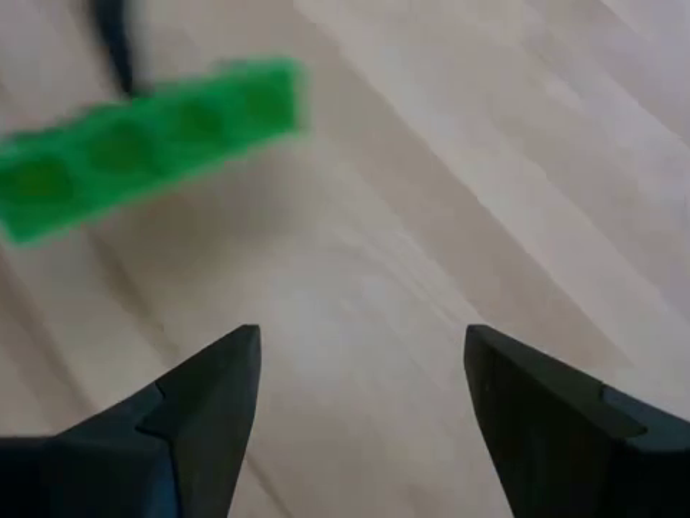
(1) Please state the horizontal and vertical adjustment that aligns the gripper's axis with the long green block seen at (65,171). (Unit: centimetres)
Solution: Move the gripper 10.8 centimetres to the left and 2.5 centimetres up.
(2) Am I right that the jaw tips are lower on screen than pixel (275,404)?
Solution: No.
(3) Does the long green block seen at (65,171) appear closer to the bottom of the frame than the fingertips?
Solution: No.
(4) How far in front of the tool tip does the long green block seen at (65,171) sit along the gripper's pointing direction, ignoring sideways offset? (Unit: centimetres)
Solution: 8.2 centimetres or so.
